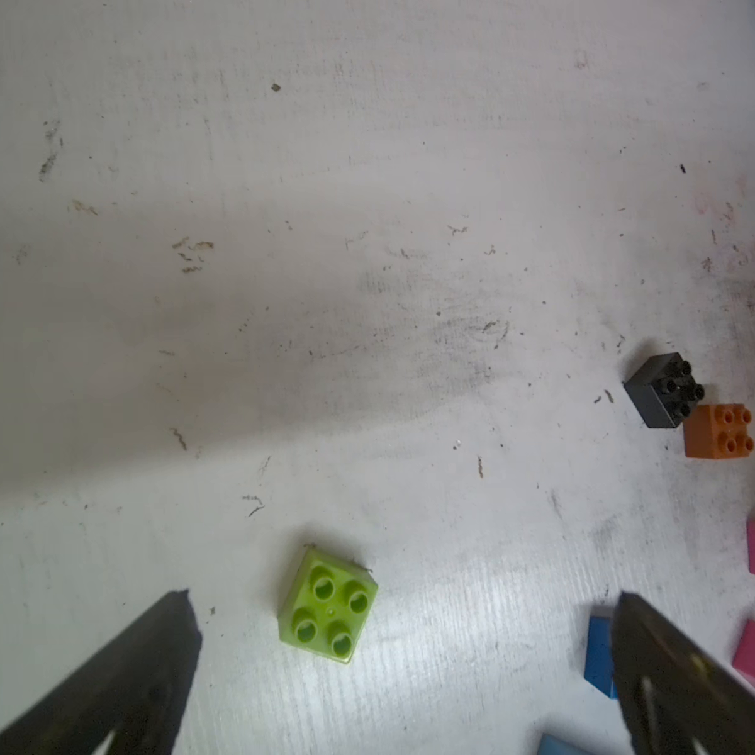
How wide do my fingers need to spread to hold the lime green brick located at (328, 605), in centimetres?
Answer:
My estimate is 3.5 centimetres.
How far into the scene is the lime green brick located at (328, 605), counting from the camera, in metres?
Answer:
Its depth is about 0.174 metres.
